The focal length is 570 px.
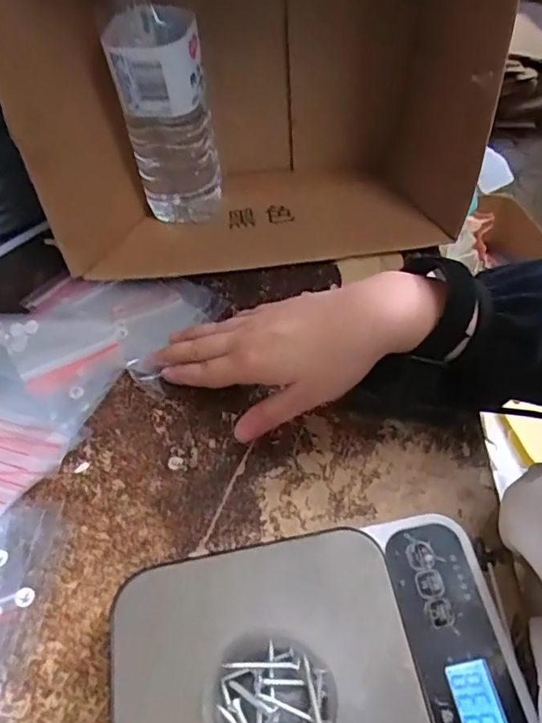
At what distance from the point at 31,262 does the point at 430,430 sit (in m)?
0.355

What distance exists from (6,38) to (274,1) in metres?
0.204

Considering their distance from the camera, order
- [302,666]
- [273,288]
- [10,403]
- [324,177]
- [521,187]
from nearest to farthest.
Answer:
[302,666] < [10,403] < [273,288] < [324,177] < [521,187]

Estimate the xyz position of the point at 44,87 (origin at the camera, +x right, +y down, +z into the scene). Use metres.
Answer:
(-0.145, -0.176, 0.377)

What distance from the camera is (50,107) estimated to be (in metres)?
0.387

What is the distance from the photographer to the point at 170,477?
0.368m

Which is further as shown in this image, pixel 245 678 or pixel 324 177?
pixel 324 177

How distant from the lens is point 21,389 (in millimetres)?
405

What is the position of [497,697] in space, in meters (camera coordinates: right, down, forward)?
(0.108, 0.160, 0.267)

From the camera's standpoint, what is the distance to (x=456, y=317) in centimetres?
32.8

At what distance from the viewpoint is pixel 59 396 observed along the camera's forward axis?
405mm

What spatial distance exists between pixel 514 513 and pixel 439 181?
282 mm

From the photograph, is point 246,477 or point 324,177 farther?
point 324,177

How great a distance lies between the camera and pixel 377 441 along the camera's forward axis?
37.6 cm

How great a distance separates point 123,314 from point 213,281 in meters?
0.076

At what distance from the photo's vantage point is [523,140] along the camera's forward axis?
1.957 m

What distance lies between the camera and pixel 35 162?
1.276 feet

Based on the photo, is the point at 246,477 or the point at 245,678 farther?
the point at 246,477

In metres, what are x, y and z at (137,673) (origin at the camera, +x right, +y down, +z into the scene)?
(-0.061, 0.143, 0.267)

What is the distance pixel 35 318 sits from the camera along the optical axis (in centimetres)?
44.2

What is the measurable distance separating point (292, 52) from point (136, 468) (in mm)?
341

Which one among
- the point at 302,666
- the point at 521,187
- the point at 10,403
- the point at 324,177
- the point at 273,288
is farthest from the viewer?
the point at 521,187

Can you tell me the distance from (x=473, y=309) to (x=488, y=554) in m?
0.144
